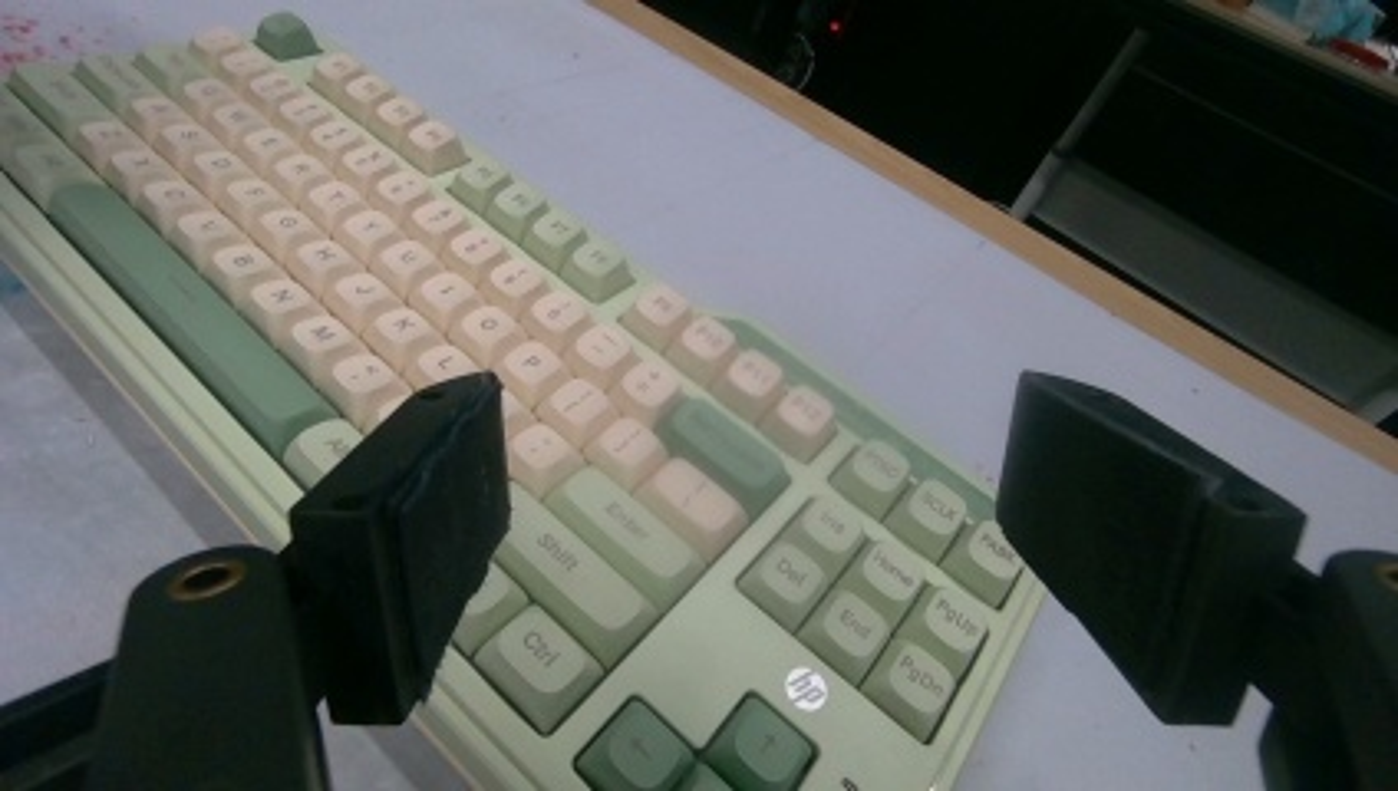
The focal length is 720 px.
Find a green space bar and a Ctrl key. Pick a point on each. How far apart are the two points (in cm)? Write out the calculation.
Green space bar: pixel (196, 321), depth ≈ 18.8 cm
Ctrl key: pixel (535, 664), depth ≈ 15.1 cm
Offset across the image ≈ 12.5 cm
Depth offset = 18.8 − 15.1 = 3.7 cm
Distance = √(offset across the image² + depth offset²) = √(12.5² + 3.7²) = 13.0 cm
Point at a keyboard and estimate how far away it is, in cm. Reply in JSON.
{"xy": [743, 621], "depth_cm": 17.5}
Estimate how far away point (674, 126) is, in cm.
40.8
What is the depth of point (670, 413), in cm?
20.8
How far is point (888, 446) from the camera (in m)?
0.22
